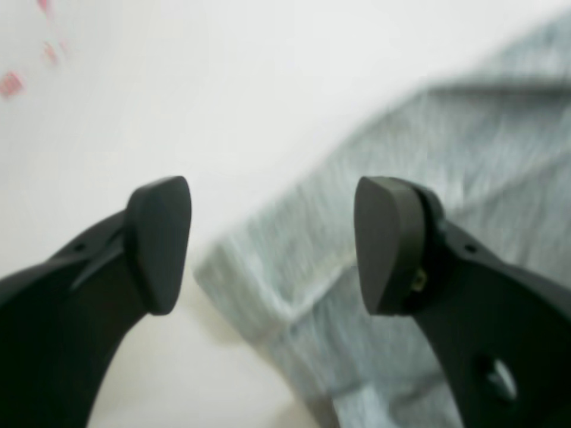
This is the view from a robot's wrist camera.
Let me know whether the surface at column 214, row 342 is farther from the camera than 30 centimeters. No.
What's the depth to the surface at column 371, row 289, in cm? 9.3 centimeters.
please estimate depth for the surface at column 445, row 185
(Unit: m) 0.198 meters.
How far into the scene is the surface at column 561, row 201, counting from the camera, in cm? 20.2 centimeters.
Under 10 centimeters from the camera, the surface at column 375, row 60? No.
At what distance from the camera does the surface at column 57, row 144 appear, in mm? 255 millimeters.
